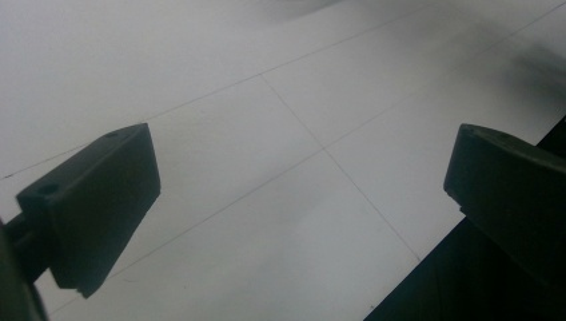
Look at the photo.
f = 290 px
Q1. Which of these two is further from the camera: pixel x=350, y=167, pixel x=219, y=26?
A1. pixel x=219, y=26

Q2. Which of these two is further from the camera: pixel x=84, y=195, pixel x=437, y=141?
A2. pixel x=437, y=141

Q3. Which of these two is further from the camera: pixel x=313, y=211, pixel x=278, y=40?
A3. pixel x=278, y=40

